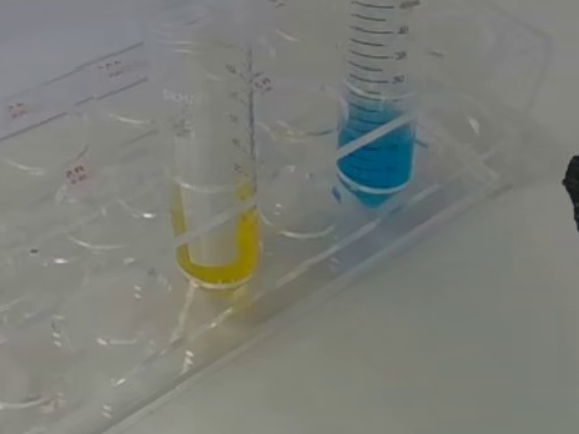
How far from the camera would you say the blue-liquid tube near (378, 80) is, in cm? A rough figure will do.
27 cm

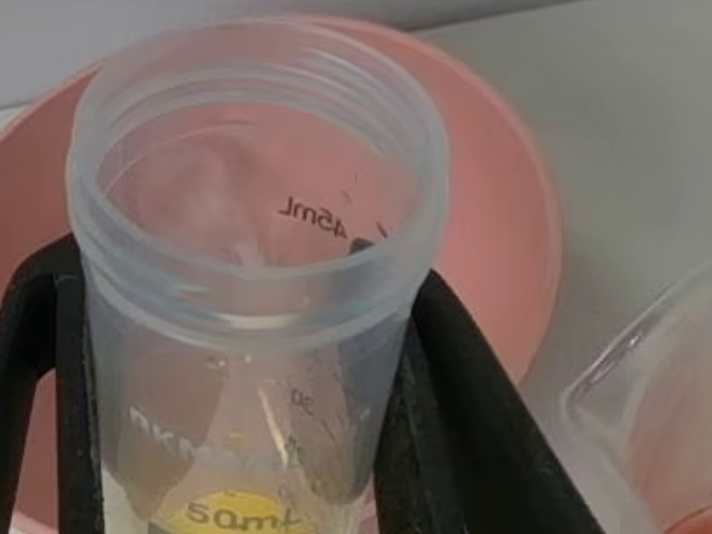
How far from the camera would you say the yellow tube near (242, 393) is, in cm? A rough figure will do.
10 cm

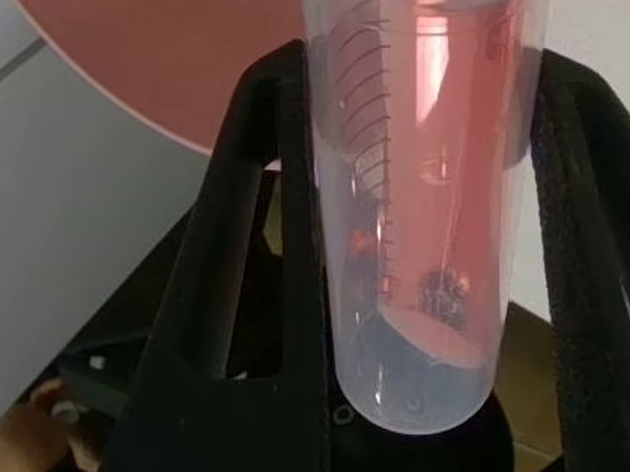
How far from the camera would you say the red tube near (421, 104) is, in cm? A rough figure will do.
11 cm

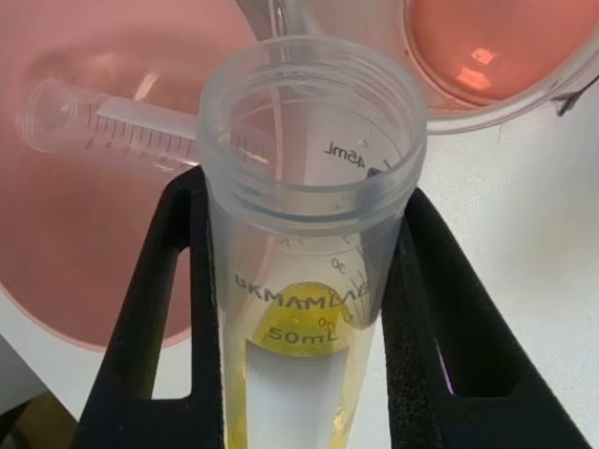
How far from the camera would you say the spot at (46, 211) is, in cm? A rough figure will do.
29 cm

